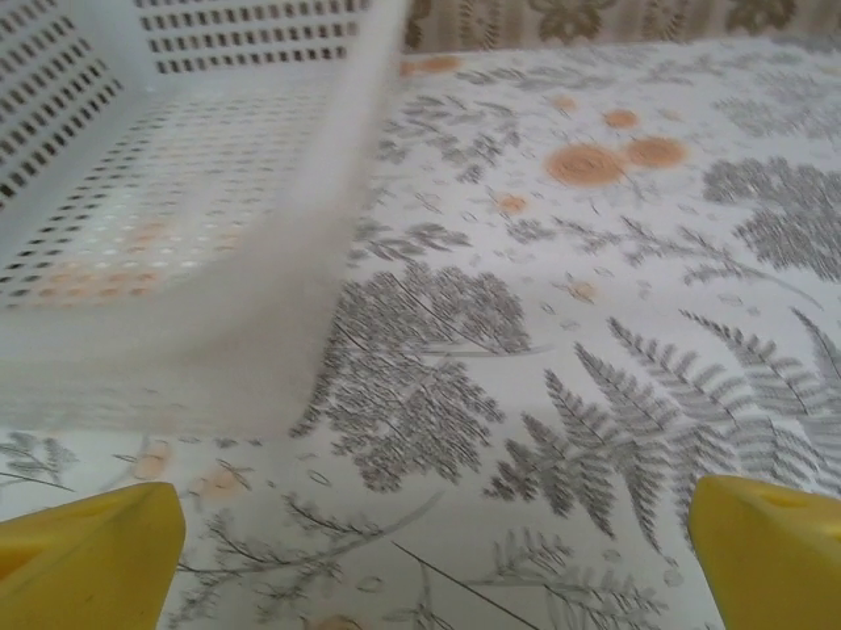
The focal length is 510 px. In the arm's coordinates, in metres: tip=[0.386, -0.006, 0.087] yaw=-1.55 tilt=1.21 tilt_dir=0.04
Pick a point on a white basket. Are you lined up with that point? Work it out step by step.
White basket: pixel (188, 141)
Spot straight below the gripper: (451, 605)
Offset right in the image ≈ -0.157 m
Offset up in the image ≈ 0.265 m
Image right, in the arm's axes = (cos(yaw), sin(yaw)) = (cos(-1.55), sin(-1.55)) = (0.021, -1.000)
Image up, in the arm's axes = (-sin(yaw), cos(yaw)) = (1.000, 0.021)
Move = offset right · image right + offset up · image up = -0.157 · (0.021, -1.000) + 0.265 · (1.000, 0.021) = (0.262, 0.163) m
New position = tip + move = (0.386, -0.006) + (0.262, 0.163) = (0.648, 0.157) m
Length of the move = √(0.262² + 0.163²) = 0.309 m
Lined up (within 0.02 m)? 0.309 ≥ 0.02, so no
